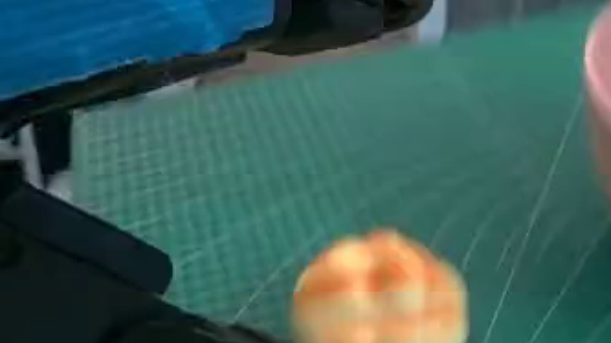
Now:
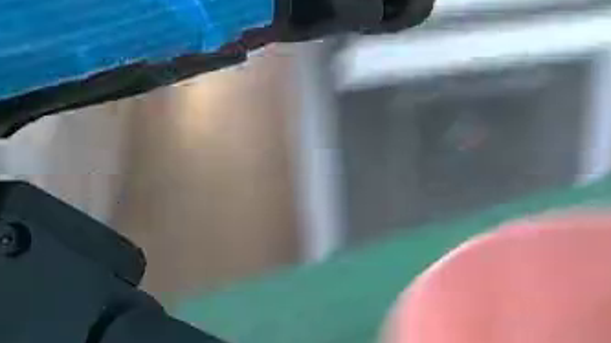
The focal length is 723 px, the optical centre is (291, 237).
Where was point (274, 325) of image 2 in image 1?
[440, 76]
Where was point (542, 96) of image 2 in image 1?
out of view
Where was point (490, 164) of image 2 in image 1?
out of view
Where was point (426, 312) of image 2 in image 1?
out of view
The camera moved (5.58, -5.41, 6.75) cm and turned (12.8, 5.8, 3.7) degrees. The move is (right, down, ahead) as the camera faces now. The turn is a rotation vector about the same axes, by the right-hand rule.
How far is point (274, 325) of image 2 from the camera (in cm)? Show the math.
In image 1: (440, 76)
Lens distortion: small
With the camera's turn undone = (440, 76) rotated by (-12.8, -5.8, -3.7) degrees = (357, 235)
Shift in y = 235 - 325 = -90 px
Pixels from centre = 235 - 237 = -2 px
Depth = (focal length · move down - pixels from centre · move ahead) / shift = (723 · (-5.41) - (-2) · 6.75) / (-90) = (-3911.43 - (-13.5)) / (-90) = -3897.93 / (-90) = 43.3 cm
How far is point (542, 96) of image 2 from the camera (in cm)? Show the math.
In image 1: out of view, so can't triangulate
Estimated depth ≈ 108.6 cm
